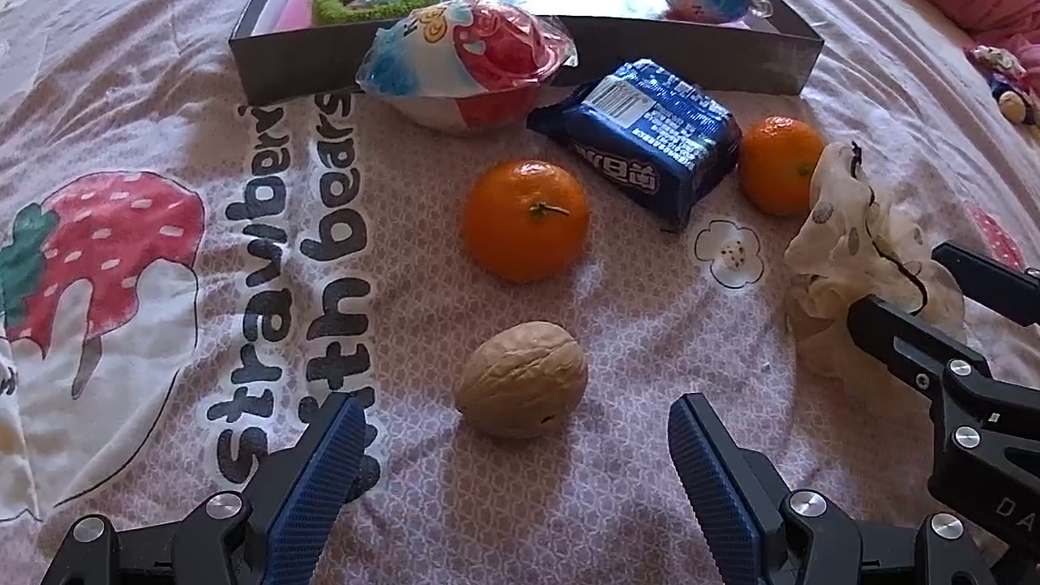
Q: If objects were handed over in order from the top of the image to the bottom, which of the walnut or the blue packet at (647, 136) would be handed over last? Return JSON.
A: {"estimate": "the walnut"}
Q: Turn the image a quarter turn counterclockwise. Which of the walnut or the blue packet at (647, 136) would then be further left? Return JSON.
A: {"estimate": "the blue packet"}
